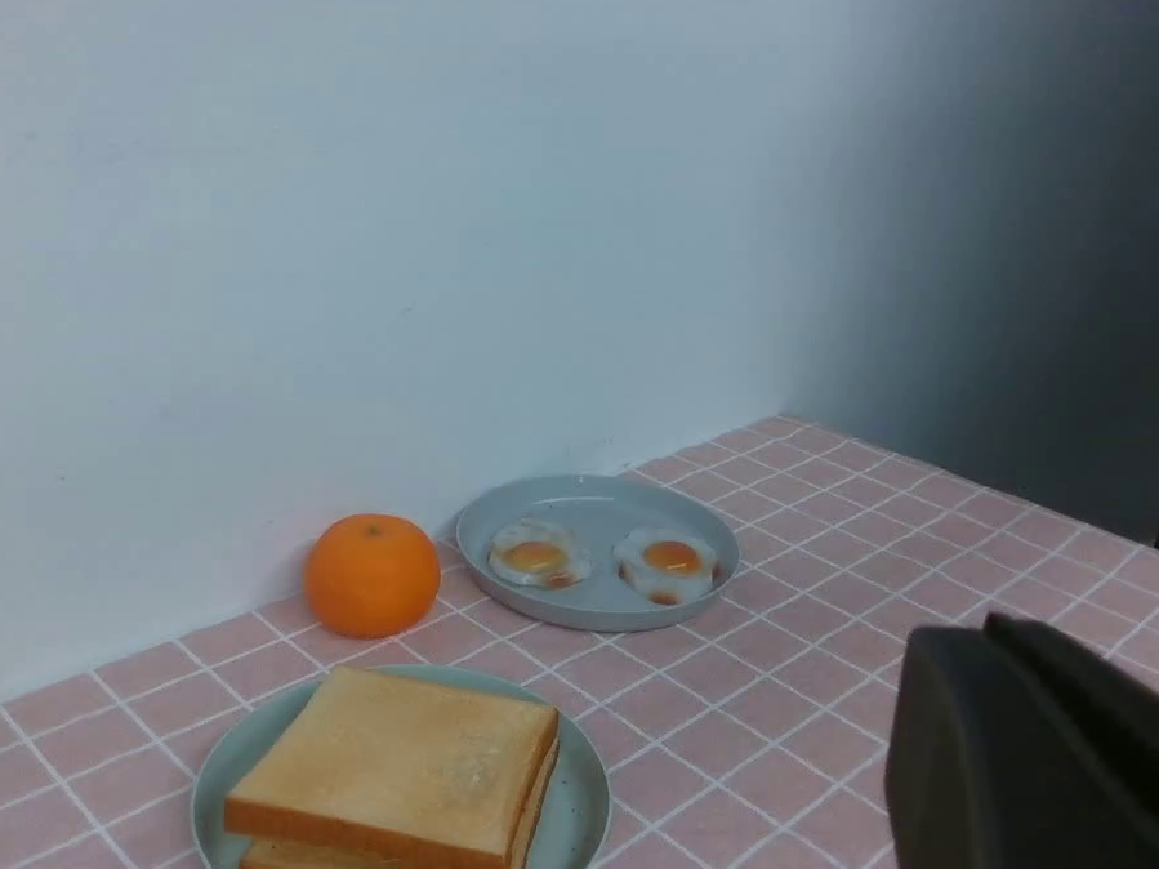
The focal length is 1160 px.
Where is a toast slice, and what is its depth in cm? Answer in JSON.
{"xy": [397, 774], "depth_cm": 52.5}
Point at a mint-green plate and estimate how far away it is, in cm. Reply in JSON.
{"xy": [575, 815], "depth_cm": 56.0}
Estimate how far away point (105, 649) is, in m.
0.645
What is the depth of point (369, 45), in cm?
63.7
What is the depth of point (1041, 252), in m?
1.325
